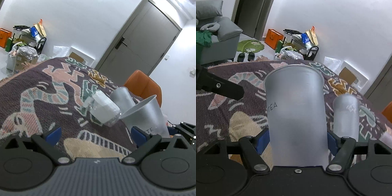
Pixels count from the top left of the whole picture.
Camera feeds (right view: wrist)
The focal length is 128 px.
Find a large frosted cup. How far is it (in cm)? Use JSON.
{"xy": [296, 111], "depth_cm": 11.3}
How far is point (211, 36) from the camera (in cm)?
112.5
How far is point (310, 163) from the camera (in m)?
0.100
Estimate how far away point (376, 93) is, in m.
1.490
